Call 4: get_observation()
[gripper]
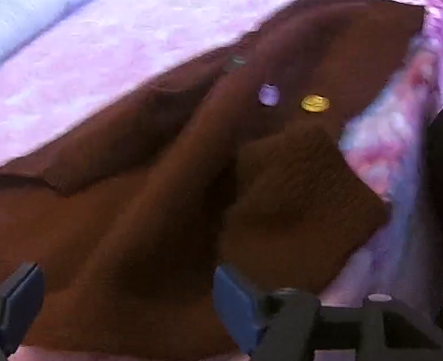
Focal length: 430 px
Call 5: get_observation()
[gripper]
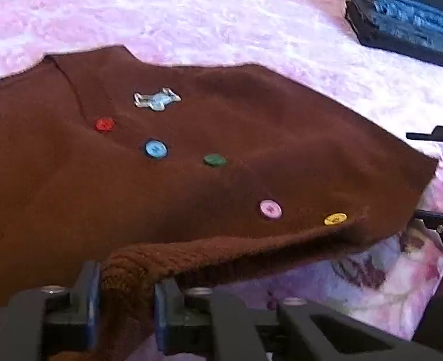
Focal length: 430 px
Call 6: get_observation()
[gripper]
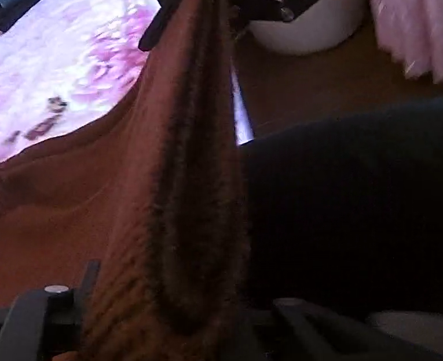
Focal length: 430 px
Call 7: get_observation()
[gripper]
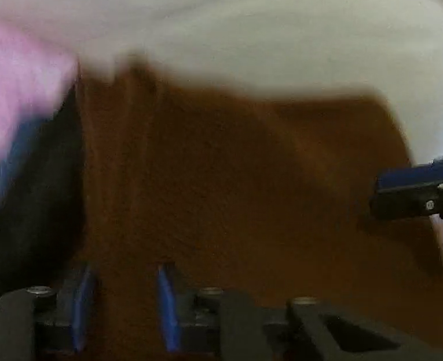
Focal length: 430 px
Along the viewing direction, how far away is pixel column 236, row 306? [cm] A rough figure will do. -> 10
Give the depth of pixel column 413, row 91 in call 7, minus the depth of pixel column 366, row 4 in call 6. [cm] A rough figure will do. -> -66
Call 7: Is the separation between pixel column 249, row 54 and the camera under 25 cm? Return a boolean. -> false
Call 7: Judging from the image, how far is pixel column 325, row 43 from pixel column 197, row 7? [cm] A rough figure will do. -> 15
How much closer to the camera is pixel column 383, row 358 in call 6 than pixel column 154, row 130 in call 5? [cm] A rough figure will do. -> 37
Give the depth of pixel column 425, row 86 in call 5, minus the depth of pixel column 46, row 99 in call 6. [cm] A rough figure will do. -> 24
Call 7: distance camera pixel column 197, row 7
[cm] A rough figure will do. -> 47
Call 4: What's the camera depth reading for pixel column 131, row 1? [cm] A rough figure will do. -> 99
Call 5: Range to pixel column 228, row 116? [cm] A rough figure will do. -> 49
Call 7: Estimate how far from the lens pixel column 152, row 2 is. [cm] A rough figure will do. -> 47
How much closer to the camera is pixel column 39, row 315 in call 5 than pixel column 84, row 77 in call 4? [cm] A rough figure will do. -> 58
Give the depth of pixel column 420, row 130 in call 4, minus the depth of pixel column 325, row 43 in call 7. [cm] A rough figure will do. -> -14
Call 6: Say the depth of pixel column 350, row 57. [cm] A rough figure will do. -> 113
